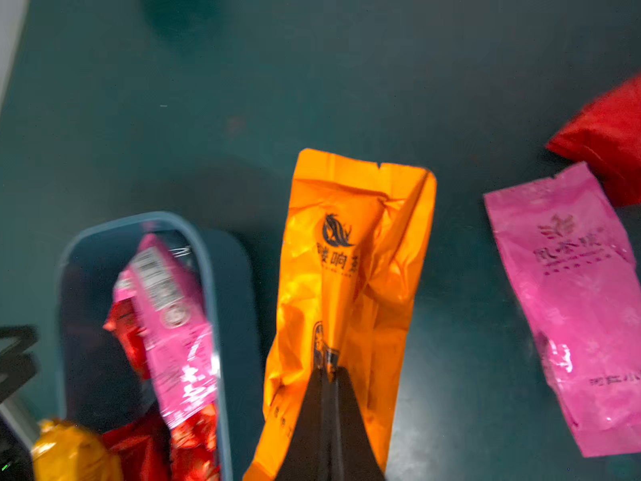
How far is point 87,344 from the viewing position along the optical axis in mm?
231

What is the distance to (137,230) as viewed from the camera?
213mm

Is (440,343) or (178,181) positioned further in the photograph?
(178,181)

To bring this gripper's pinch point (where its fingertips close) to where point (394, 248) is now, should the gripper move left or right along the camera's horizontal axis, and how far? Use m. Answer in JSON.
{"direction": "right", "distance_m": 0.028}

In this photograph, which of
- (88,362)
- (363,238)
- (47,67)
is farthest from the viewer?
(47,67)

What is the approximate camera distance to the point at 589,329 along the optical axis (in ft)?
0.469

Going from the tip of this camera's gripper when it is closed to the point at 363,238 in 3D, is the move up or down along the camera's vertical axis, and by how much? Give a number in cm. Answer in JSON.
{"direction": "up", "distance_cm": 5.1}

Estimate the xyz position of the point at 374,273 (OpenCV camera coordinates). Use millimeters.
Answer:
(18, 10, 92)

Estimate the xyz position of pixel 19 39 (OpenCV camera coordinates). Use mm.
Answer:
(-449, -278, 382)

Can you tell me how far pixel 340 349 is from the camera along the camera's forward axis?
82 mm

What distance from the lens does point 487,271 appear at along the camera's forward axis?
0.183 meters

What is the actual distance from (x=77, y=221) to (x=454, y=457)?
44.3 centimetres

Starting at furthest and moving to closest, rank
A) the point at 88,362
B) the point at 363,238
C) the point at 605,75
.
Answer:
the point at 88,362
the point at 605,75
the point at 363,238

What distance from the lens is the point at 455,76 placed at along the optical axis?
0.641 feet

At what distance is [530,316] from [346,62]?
0.211 m

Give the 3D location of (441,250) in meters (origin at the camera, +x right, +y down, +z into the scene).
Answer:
(0.085, 0.006, 0.192)

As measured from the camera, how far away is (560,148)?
16.4 centimetres

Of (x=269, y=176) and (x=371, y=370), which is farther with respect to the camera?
(x=269, y=176)

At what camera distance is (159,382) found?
0.608 feet

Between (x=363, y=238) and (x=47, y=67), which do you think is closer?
(x=363, y=238)

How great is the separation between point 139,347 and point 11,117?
1.444 ft

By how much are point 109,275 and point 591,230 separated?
351 mm

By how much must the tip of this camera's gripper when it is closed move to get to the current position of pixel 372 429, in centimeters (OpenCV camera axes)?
(2.1, 1.2, 0.1)

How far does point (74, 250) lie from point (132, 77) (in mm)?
202

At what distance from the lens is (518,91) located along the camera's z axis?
0.183 m

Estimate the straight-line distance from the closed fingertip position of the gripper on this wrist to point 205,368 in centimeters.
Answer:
12.8

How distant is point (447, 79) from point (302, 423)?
22.1cm
